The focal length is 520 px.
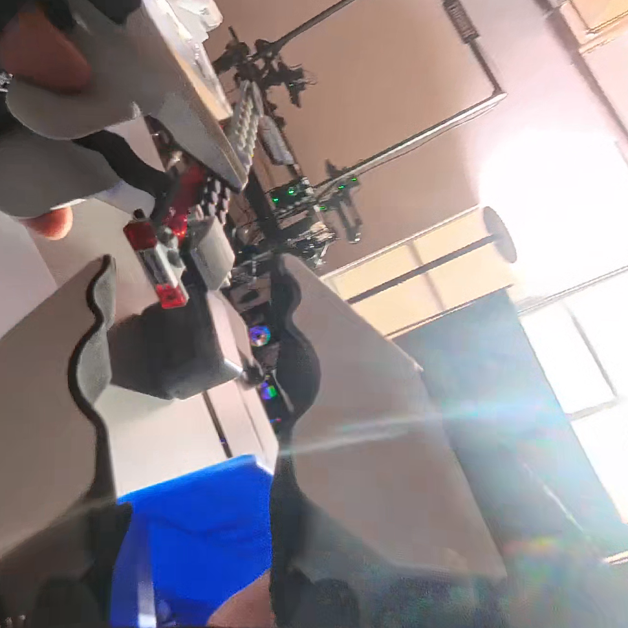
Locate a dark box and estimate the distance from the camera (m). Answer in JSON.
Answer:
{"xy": [169, 350], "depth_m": 0.380}

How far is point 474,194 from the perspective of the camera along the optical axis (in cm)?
400.5

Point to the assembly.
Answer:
[199,195]

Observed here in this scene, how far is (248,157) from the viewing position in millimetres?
203

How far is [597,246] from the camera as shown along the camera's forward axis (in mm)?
3954

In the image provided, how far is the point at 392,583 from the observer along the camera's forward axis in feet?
0.22

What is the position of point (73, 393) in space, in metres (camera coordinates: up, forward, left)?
(-0.013, 0.081, 0.041)

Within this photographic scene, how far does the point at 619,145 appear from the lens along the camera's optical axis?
378.7cm

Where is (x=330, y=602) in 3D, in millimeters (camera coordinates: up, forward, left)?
(-34, 63, -1)

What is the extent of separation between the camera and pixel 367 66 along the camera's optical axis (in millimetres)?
3932

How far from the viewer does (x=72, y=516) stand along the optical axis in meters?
0.06

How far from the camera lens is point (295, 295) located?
0.393 ft
